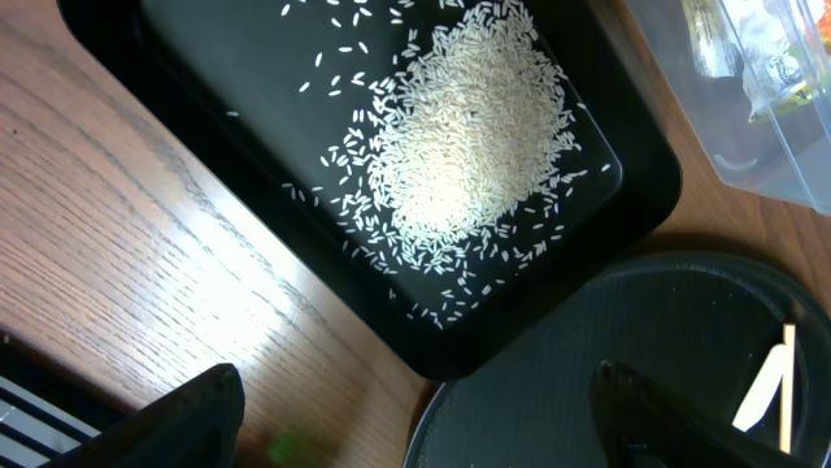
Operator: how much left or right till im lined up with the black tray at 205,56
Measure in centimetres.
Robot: 11 to the left
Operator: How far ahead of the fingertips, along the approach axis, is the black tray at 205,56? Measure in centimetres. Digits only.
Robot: 16
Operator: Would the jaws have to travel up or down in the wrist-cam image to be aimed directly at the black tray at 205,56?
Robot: up
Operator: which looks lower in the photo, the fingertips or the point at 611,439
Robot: the point at 611,439
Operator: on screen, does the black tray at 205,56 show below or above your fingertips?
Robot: above
